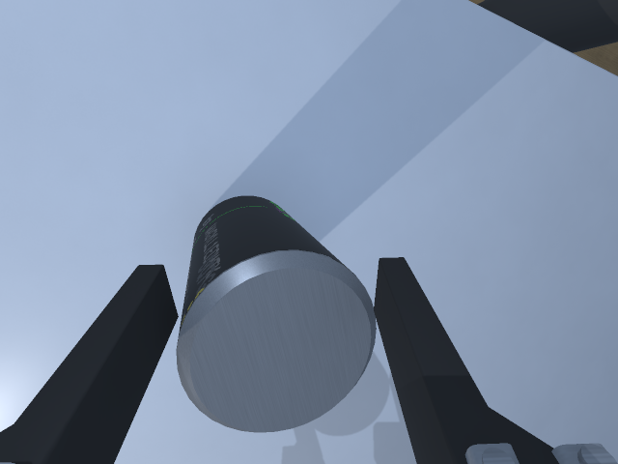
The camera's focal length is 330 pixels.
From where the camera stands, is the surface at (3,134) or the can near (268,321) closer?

The can near (268,321)

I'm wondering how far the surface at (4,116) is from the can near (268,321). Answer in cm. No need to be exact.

18 centimetres

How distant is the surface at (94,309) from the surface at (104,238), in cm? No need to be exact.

5 centimetres

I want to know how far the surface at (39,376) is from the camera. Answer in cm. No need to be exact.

20 centimetres

